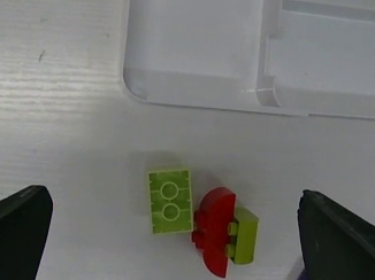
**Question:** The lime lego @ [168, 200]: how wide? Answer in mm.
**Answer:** 31 mm wide.

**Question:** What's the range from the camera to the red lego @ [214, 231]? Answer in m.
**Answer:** Roughly 0.325 m from the viewpoint.

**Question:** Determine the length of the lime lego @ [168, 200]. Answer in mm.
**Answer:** 47 mm.

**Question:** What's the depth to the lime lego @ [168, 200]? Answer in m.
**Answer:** About 0.330 m from the camera.

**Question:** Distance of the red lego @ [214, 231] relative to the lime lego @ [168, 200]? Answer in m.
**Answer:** Around 0.040 m, point to point.

